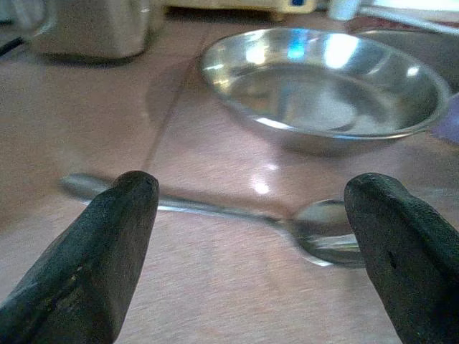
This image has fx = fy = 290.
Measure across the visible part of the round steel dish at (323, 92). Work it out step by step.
Physical size ≈ 16.3 cm
Endpoints: (204, 77), (446, 109)
Apparent size = √((446 − 204)² + (109 − 77)²) = 244 px
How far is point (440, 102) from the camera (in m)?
0.19
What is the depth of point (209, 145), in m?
0.20
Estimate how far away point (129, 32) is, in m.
0.25
